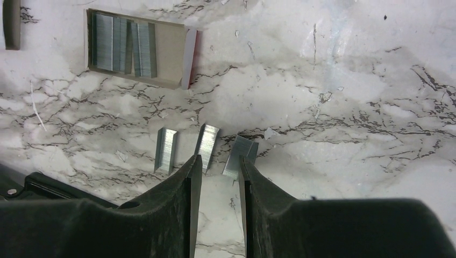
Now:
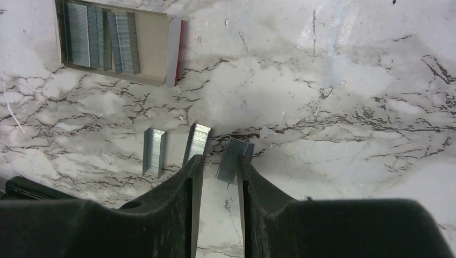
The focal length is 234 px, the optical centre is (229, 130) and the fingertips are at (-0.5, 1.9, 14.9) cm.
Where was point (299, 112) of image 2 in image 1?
[301, 115]
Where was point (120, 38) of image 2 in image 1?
[140, 46]
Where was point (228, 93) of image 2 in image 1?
[236, 96]
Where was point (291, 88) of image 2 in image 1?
[294, 93]
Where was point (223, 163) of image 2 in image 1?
[229, 161]
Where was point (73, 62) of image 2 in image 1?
[98, 66]
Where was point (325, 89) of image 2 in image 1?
[324, 94]
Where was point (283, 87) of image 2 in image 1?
[287, 92]
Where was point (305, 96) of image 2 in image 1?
[306, 100]
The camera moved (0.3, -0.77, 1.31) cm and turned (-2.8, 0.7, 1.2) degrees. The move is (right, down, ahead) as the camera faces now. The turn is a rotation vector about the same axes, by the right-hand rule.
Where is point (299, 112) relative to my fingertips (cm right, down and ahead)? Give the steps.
Match in image 1: (301, 115)
Lens distortion: small
Without the rotation = (301, 115) rotated by (2.8, -0.7, -1.2) degrees = (298, 102)
Parallax in y = 102 - 112 = -10 px
Pixels from centre = 102 - 130 = -28 px
Depth = (focal length · move down - pixels from centre · move ahead) / parallax = (234 · (-0.77) - (-28) · 1.31) / (-10) = (-180.18 - (-36.68)) / (-10) = -143.5 / (-10) = 14.3 cm
Right of the camera = (x - centre x) · depth / focal length = (299 - 229) · 14.3 / 234 = 4.3 cm
Down from the camera = (y - centre y) · depth / focal length = (112 - 130) · 14.3 / 234 = -1.1 cm
From the fingertips = (right, down, depth) - fingertips = (4.3, -1.1, 14.3) - (-0.5, 1.9, 14.9) = (4.8, -3.0, -0.6) cm
If I closed now, would that point be between the fingertips? no
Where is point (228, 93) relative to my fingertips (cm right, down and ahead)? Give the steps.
Match in image 1: (236, 96)
Lens distortion: small
Without the rotation = (236, 96) rotated by (2.8, -0.7, -1.2) degrees = (232, 84)
Parallax in y = 84 - 93 = -9 px, too small to triangulate
Depth ≈ 14.5 cm
Right of the camera = (x - centre x) · depth / focal length = (228 - 229) · 14.5 / 234 = -0.1 cm
Down from the camera = (y - centre y) · depth / focal length = (93 - 130) · 14.5 / 234 = -2.3 cm
From the fingertips = (right, down, depth) - fingertips = (-0.1, -2.3, 14.5) - (-0.5, 1.9, 14.9) = (0.4, -4.2, -0.4) cm
If I closed now, would that point be between the fingertips? no
